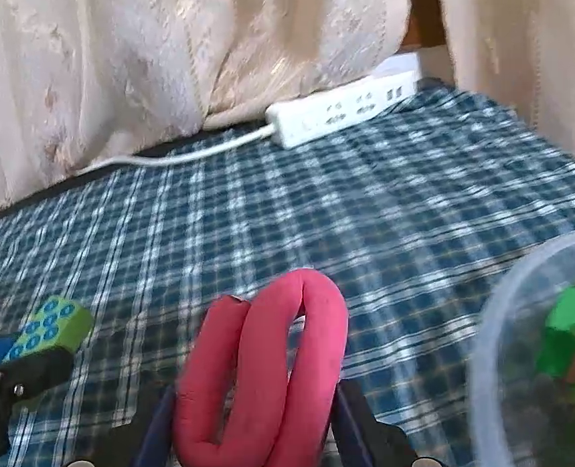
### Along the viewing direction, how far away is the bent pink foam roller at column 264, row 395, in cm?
The camera is 10.6 centimeters from the bent pink foam roller at column 264, row 395.

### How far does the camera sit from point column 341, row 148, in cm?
Maybe 41.4 centimeters.

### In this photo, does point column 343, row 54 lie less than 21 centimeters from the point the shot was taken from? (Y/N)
N

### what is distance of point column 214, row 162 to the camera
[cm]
About 44.8 centimeters from the camera.

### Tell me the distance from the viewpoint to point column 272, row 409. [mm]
Looks like 104 millimeters.

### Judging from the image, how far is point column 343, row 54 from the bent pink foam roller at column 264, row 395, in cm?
I'd say 36.7 centimeters.

